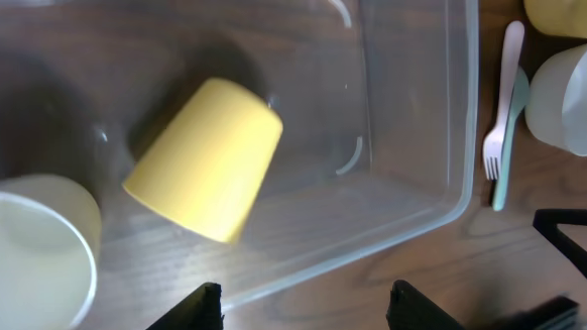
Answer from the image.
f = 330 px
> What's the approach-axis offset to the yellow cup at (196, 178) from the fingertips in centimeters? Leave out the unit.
8.7
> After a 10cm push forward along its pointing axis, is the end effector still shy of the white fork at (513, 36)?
yes
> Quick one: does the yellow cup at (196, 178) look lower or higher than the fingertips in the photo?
higher
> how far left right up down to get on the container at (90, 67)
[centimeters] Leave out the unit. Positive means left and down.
(13.0, -4.7)
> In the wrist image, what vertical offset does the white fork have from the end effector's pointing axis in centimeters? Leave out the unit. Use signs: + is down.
-6.0
